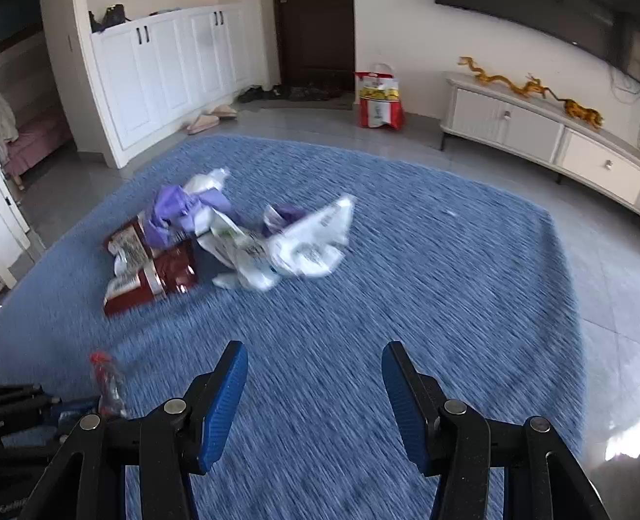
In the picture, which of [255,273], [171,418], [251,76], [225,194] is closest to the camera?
[171,418]

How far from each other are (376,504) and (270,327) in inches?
5.35

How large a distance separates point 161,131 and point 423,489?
7.550ft

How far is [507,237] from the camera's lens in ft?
0.838

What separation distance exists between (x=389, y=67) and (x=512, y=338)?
1.818 meters

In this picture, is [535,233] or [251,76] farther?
[251,76]

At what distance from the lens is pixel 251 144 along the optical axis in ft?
1.366

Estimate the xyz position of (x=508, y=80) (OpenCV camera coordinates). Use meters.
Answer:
(0.981, -0.939, 1.134)

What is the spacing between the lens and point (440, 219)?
27.7 cm

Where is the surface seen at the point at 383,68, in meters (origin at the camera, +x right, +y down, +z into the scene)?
(0.388, -1.166, 1.538)

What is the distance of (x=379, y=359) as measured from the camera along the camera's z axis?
0.184 m

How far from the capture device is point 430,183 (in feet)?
1.055

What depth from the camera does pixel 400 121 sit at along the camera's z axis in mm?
1607

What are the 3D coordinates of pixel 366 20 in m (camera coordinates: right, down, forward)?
(0.279, -1.419, 1.352)

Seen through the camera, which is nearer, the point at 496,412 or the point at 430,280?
the point at 496,412

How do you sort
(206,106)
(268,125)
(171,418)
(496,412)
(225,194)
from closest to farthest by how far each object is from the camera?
(171,418) → (496,412) → (225,194) → (268,125) → (206,106)

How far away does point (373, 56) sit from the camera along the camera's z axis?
151.3 cm

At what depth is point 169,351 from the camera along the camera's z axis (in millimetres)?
192

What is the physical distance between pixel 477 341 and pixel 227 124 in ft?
6.877

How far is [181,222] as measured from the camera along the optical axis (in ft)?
0.661

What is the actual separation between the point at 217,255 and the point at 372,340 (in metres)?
0.127

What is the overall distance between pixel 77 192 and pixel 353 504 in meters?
2.216
